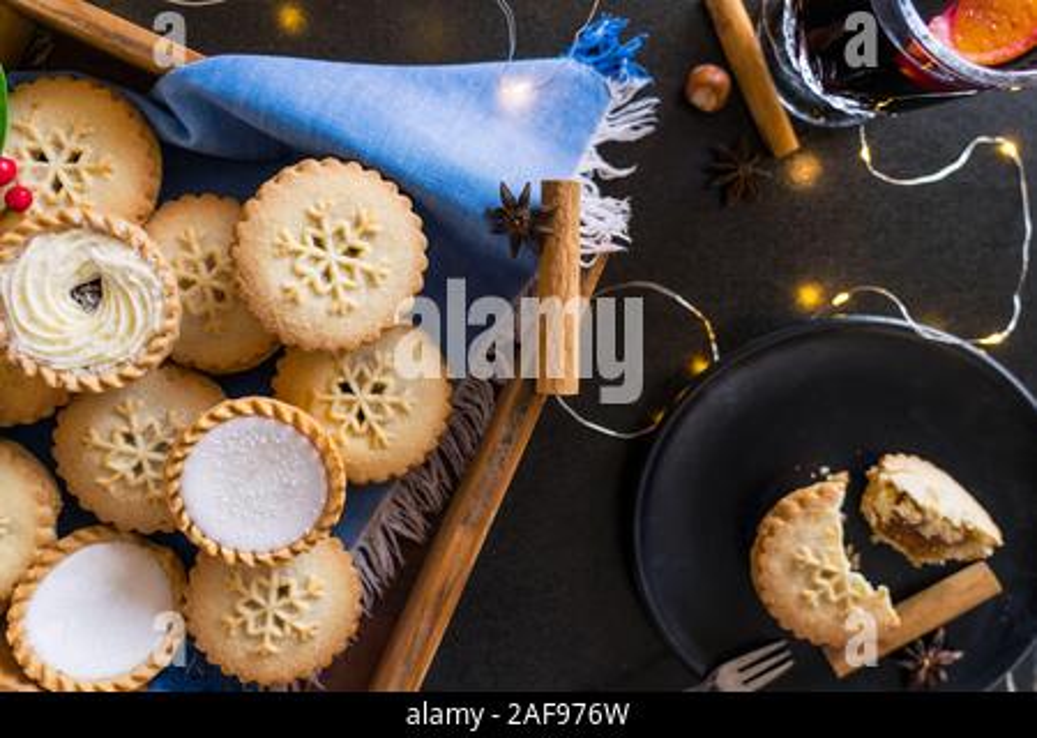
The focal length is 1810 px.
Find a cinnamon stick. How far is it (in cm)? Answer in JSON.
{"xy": [561, 291], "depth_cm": 65.9}
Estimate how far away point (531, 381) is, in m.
0.674
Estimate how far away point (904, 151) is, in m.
0.749
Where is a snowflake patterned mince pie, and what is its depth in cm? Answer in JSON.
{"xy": [330, 254], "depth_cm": 65.9}
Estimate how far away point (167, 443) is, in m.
0.671
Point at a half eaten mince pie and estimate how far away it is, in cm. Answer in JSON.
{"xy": [814, 568], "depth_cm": 71.7}
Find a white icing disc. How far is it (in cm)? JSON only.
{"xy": [100, 612], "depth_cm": 67.2}
